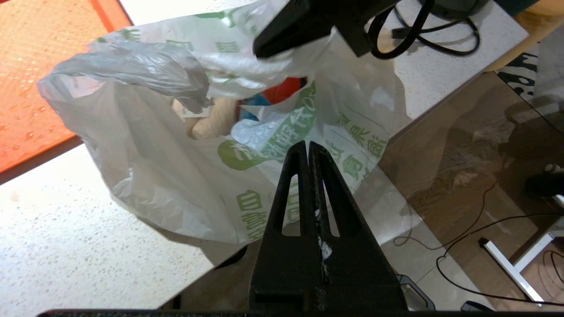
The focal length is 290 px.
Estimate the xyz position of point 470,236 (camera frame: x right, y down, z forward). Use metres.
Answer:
(0.808, 0.322, 1.207)

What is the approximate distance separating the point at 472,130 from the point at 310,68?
4.457 feet

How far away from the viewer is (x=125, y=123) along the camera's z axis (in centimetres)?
24.1

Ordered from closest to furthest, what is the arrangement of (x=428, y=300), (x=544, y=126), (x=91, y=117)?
(x=91, y=117) < (x=428, y=300) < (x=544, y=126)

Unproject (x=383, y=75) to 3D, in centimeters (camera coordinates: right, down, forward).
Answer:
(12.4, -10.4, 34.6)

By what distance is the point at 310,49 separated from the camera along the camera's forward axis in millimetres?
283

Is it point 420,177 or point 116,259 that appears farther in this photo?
point 420,177

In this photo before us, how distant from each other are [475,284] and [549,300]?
0.941 feet

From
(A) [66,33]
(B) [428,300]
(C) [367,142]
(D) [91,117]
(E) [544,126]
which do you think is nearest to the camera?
(D) [91,117]

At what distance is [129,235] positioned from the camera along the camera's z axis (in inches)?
15.01

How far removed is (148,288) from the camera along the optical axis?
14.21 inches

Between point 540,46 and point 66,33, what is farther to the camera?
point 540,46

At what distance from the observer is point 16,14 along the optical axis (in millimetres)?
476

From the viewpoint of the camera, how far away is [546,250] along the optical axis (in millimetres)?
1191

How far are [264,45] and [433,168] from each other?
124.9cm

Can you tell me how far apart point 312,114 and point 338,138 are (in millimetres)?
40

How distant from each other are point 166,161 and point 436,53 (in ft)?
1.479

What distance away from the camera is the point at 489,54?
18.29 inches

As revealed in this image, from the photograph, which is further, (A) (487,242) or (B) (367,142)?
(A) (487,242)

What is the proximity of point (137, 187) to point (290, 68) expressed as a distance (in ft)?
0.610

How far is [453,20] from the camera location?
0.487 metres

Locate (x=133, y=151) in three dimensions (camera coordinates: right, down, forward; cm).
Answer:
(-12.8, -0.8, 25.0)

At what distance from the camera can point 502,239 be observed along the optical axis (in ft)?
3.942
